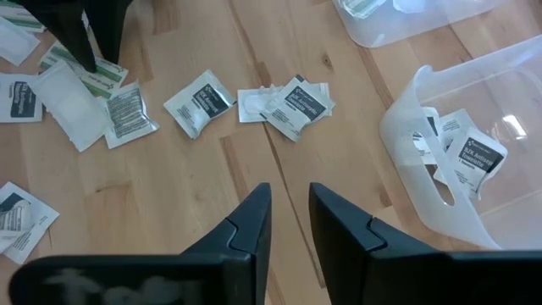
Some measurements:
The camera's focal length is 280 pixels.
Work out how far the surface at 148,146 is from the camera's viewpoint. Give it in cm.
About 25.8 cm.
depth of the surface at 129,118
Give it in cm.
It's 26.3 cm away.
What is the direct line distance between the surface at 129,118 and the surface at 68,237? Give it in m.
I get 0.117 m.
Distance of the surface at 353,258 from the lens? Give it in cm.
Around 6.7 cm.
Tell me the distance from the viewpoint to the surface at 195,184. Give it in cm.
Maybe 25.1 cm.
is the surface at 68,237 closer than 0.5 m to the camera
yes
